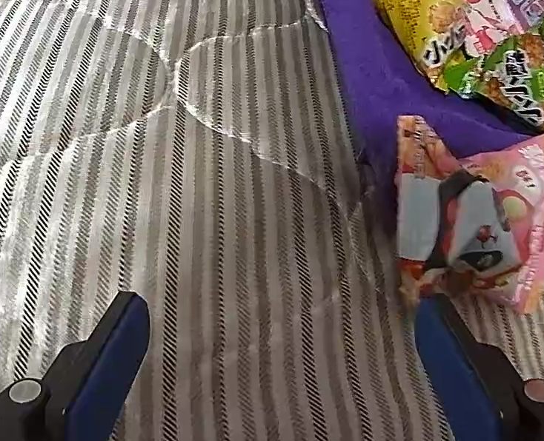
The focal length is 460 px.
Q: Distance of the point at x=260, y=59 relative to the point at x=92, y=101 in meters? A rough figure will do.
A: 0.09 m
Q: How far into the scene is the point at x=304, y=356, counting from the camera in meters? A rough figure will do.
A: 0.15 m
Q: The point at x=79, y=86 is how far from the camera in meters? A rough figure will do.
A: 0.18 m
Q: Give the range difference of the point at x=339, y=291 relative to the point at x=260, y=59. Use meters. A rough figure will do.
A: -0.05 m
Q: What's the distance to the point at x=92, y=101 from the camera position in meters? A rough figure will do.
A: 0.18 m
